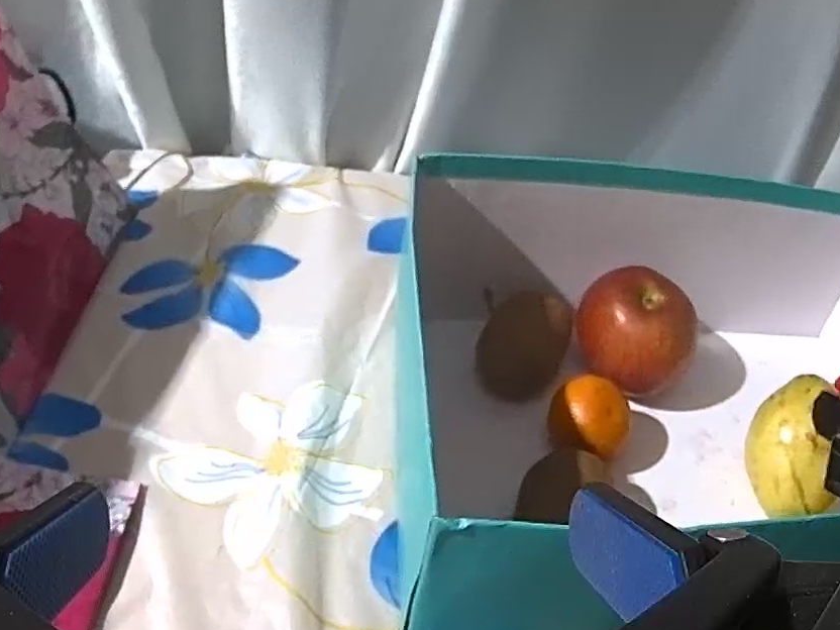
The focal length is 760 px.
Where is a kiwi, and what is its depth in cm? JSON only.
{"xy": [520, 342], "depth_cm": 36.9}
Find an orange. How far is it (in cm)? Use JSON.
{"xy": [590, 417], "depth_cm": 32.8}
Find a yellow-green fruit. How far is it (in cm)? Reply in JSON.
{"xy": [783, 458], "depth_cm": 30.1}
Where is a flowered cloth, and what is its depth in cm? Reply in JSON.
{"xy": [275, 348], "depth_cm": 40.7}
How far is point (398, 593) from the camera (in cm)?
29.7
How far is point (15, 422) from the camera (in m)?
0.358
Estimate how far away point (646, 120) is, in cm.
50.9
